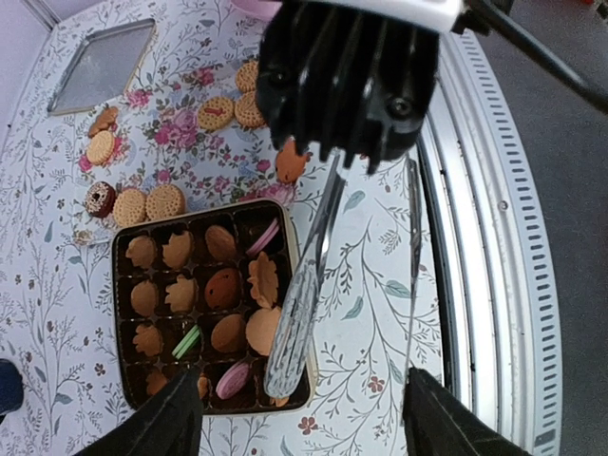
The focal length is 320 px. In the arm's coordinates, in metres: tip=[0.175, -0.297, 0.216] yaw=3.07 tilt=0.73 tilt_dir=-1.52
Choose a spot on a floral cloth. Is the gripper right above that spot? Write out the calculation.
Floral cloth: pixel (55, 285)
Where the gripper would land: (326, 337)
Error right in the picture ≈ -0.354 m
Error up in the picture ≈ 0.037 m
Picture right, in the arm's axes = (cos(yaw), sin(yaw)) = (cos(3.07), sin(3.07)) = (-0.997, 0.072)
Picture up, in the arm's axes = (-sin(yaw), cos(yaw)) = (-0.072, -0.997)
Move = error right * picture right + error up * picture up = -0.354 * (-0.997, 0.072) + 0.037 * (-0.072, -0.997) = (0.350, -0.062) m
Target = tip + move = (0.175, -0.297) + (0.350, -0.062) = (0.525, -0.359) m
Length of the move = sqrt(0.350^2 + (-0.062)^2) = 0.355 m
Lined up (within 0.02 m)? 0.355 >= 0.02, so no
